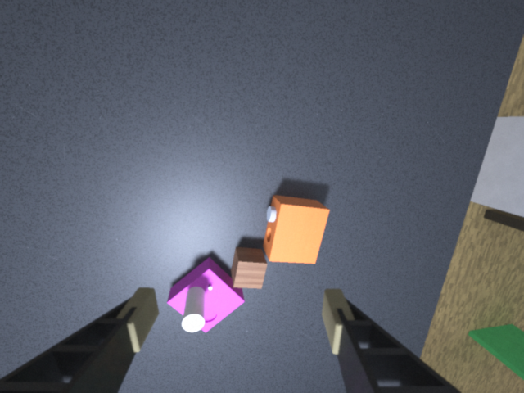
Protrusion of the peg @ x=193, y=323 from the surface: 5.4 centimeters
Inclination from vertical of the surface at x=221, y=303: 90 deg
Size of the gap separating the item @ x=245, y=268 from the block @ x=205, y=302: 0.9 centimeters
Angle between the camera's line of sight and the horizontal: 69 deg
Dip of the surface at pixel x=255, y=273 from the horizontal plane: 0 deg
